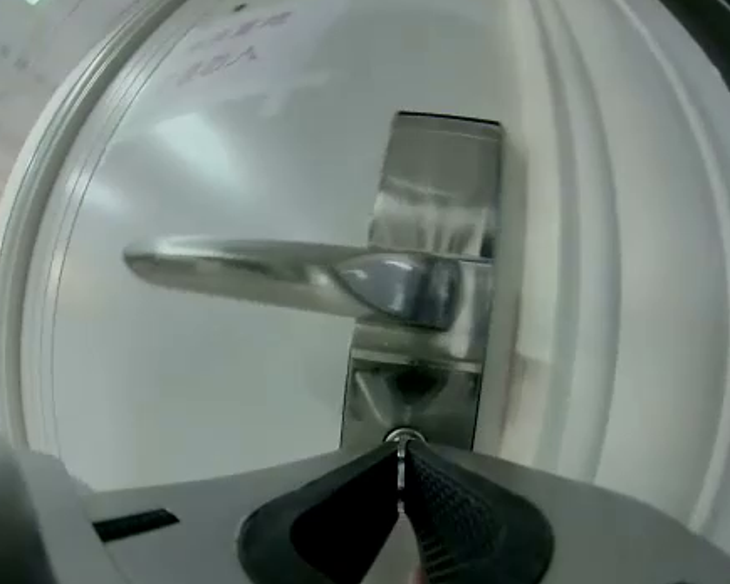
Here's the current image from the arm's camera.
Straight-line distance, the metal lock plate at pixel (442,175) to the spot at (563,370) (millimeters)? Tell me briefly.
Approximately 117 millimeters.
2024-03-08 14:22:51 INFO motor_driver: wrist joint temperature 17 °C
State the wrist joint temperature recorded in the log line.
The wrist joint temperature recorded is 17 °C.
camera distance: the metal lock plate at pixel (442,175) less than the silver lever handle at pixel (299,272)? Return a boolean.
False
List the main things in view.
White door, metal lever handle, lock plate, door frame, gripper fingers
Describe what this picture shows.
A gripper with black fingers is in front of a white door with a silver lever handle mounted on a metal plate.
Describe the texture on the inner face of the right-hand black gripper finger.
Small raised bumps and ridges
